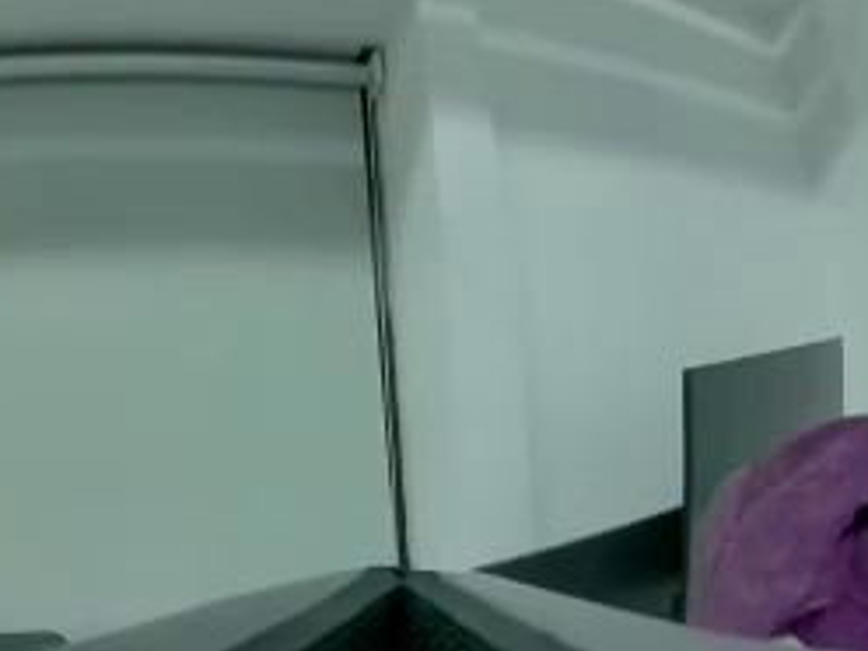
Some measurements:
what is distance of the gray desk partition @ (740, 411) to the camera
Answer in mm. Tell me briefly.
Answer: It's roughly 511 mm from the lens.
